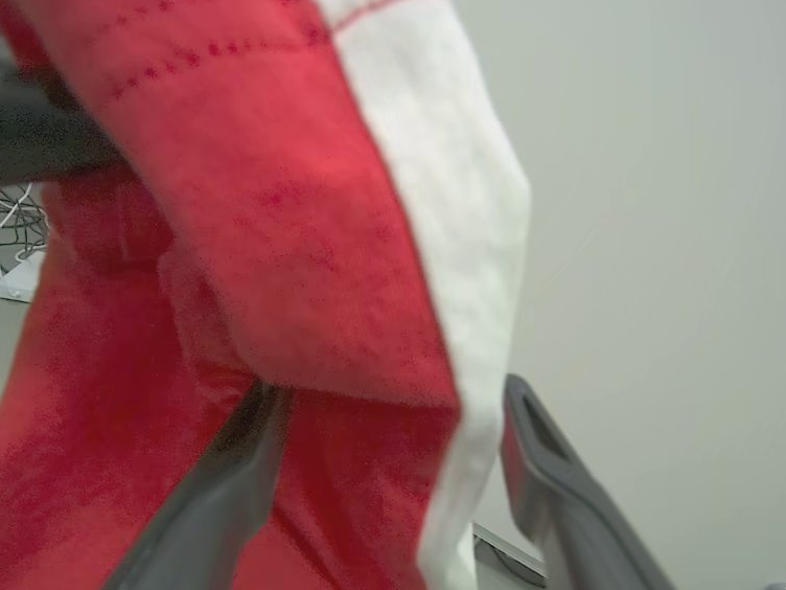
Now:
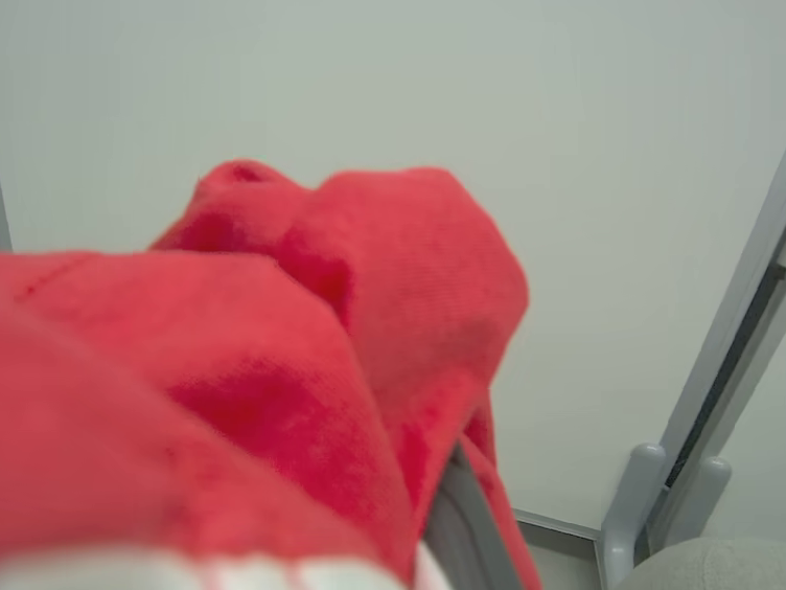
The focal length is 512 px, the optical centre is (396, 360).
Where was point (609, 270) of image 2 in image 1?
out of view
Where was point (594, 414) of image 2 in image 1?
[734, 535]
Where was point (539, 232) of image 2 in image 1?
[730, 332]
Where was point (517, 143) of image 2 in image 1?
[732, 236]
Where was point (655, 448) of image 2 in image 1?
out of view
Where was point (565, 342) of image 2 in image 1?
[725, 452]
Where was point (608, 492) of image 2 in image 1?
out of view
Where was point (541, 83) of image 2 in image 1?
[778, 181]
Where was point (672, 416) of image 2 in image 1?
out of view
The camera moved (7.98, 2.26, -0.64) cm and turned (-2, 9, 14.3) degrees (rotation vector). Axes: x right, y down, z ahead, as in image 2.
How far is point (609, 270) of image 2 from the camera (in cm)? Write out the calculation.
Match in image 1: out of view, so can't triangulate
Depth ≈ 57.4 cm
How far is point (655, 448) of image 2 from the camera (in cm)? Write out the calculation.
Match in image 1: out of view, so can't triangulate
Depth ≈ 65.4 cm
